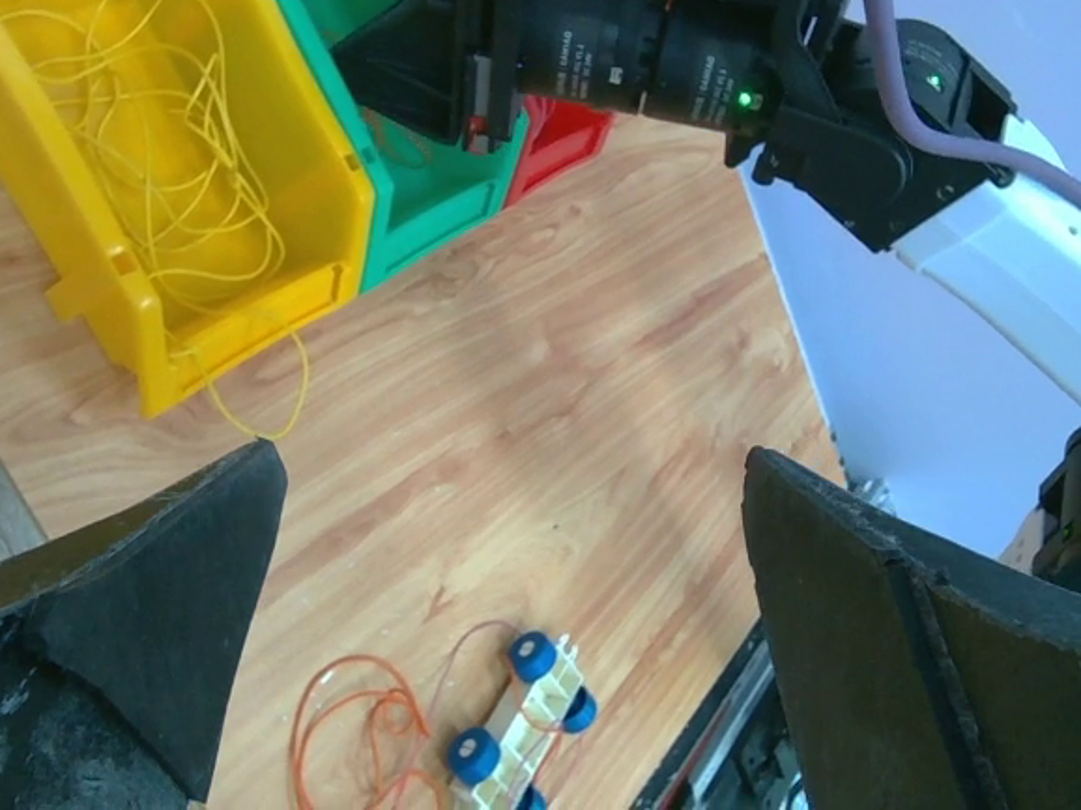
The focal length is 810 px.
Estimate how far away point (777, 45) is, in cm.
30.6
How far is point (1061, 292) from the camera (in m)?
0.325
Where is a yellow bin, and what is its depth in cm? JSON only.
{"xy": [189, 296], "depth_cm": 36.9}
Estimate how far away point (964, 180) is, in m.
0.307
